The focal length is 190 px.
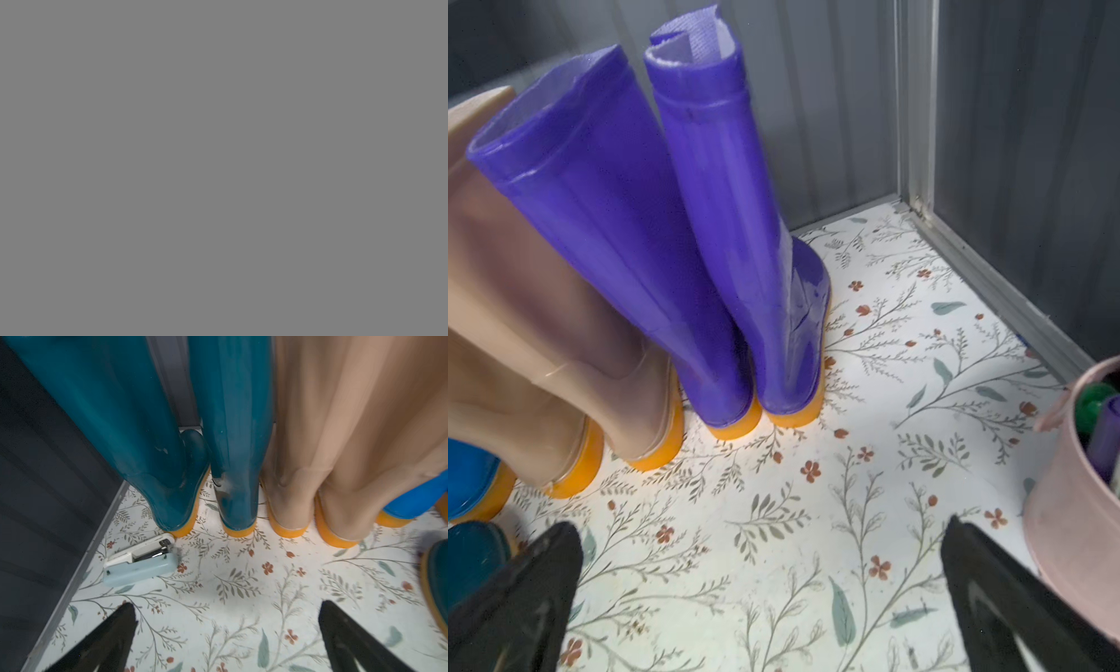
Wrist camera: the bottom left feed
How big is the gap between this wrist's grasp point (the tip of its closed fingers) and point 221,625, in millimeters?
169

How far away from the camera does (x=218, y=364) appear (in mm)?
98

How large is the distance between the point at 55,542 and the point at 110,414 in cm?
28.7

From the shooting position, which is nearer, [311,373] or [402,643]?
[311,373]

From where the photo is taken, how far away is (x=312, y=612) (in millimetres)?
232

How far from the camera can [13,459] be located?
25.6cm

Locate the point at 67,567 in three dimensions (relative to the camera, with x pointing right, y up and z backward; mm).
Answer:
(-270, -102, -326)

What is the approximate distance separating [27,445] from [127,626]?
32.7 centimetres

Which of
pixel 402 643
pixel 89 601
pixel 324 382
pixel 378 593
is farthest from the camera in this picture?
pixel 89 601

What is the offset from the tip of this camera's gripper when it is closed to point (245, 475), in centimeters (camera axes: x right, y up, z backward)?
(2.1, 7.7, -9.2)

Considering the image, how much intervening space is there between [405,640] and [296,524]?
0.162m

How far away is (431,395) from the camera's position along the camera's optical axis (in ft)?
0.431

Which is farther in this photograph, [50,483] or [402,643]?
[50,483]

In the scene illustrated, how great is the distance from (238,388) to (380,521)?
11.74 inches

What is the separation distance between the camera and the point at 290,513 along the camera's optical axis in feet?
0.796

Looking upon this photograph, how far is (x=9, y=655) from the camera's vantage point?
252mm

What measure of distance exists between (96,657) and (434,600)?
328 mm

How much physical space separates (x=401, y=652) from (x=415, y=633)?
0.029 metres

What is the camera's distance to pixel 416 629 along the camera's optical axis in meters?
0.211

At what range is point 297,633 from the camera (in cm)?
22.2

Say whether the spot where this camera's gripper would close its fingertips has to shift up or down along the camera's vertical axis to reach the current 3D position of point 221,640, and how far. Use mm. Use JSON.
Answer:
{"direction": "down", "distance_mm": 104}

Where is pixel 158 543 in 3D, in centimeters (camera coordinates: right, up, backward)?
(-9.9, -5.6, -28.7)

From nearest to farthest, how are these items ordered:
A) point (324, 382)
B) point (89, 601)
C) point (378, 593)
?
point (324, 382)
point (378, 593)
point (89, 601)

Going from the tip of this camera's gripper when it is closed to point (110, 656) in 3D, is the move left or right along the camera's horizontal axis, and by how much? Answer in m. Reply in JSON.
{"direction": "left", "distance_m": 0.049}

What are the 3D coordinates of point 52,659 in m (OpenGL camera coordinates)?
(-0.213, -0.182, -0.237)

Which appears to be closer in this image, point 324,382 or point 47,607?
point 324,382

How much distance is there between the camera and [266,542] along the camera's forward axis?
0.956 ft
